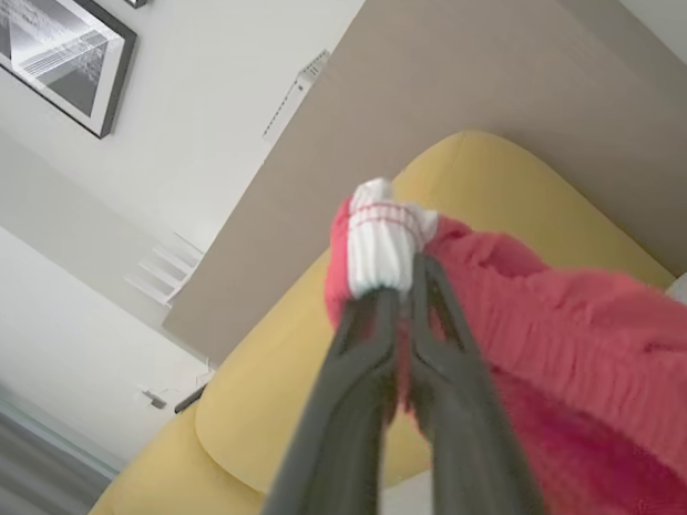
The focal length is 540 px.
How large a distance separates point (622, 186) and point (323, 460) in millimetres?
916

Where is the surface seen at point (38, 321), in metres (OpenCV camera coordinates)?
(-1.128, 0.237, 2.140)

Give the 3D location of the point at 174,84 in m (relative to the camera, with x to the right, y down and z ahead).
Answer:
(-0.440, -0.456, 1.451)

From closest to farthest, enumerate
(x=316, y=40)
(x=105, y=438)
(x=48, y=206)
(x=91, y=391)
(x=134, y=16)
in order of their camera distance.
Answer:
(x=316, y=40) → (x=134, y=16) → (x=48, y=206) → (x=91, y=391) → (x=105, y=438)

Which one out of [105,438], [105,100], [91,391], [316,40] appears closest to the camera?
[316,40]

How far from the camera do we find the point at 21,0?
4.672 feet

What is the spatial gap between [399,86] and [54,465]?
3.214 meters

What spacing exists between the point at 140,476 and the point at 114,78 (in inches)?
52.36

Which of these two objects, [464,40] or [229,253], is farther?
[229,253]

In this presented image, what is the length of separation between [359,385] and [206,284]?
1.500 metres

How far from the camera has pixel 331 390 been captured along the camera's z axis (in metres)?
0.075

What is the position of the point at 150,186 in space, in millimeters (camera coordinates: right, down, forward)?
(-606, -227, 1775)

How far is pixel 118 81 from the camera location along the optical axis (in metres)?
1.491

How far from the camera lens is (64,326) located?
2072 mm

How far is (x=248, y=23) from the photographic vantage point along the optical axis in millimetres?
1237

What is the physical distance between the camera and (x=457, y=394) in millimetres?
74

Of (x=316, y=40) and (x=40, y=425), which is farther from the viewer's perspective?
(x=40, y=425)

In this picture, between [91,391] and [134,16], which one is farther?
[91,391]

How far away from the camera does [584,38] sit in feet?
2.386

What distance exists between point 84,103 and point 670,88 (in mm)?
1493

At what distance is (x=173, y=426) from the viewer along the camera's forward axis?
1683mm

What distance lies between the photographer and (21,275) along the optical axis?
6.302ft

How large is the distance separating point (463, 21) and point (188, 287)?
109.2 centimetres
